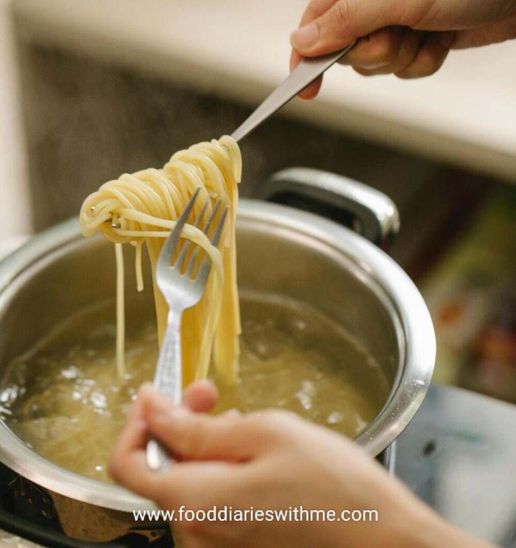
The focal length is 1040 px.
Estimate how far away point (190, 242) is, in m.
0.65
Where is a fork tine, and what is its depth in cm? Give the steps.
Location: (175, 234)
Opposite edges: (160, 268), (199, 186)
Size in pixels = √((199 − 160)² + (268 − 186)²) = 91 px
True size ≈ 5.5 cm
Depth = focal length × true size ÷ size in pixels = 1040 × 5.5 ÷ 91 = 62.9 cm
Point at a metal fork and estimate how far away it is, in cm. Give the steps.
Location: (177, 301)
Opposite edges: (151, 468), (199, 187)
Size in pixels = √((199 − 151)² + (468 − 187)²) = 285 px
True size ≈ 16.8 cm
Depth = focal length × true size ÷ size in pixels = 1040 × 16.8 ÷ 285 = 61.3 cm
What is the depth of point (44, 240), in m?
0.73
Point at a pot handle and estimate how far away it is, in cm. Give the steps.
Location: (335, 201)
Opposite edges: (270, 178), (399, 224)
Size in pixels = √((399 − 270)² + (224 − 178)²) = 137 px
True size ≈ 10.4 cm
Depth = focal length × true size ÷ size in pixels = 1040 × 10.4 ÷ 137 = 78.9 cm
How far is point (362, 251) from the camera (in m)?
0.74
